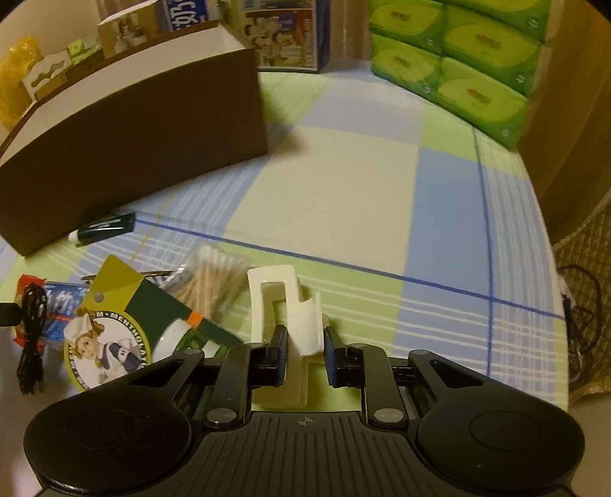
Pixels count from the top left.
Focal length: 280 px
Which one is more in the foreground, the point at 191,373 or the point at 422,43?

point at 191,373

Compute the depth of the point at 294,183 in camera coordinates. Measure in cm.

25.5

Give the 3D distance separating the point at 297,136 and the point at 443,154. Measure in cm.

16.6

How distant is the point at 422,43 from the point at 294,183? Measure in cm.

28.4

What distance is the point at 160,250 from the camera at? Measure in cm.

22.4

What depth would a depth sensor at the camera report for the point at 443,154? Measure in cm.

27.5

Estimate depth: the point at 219,186. Measure in cm.

25.8

Estimate the distance from the camera to the point at 297,136. Measure in cm.

29.5

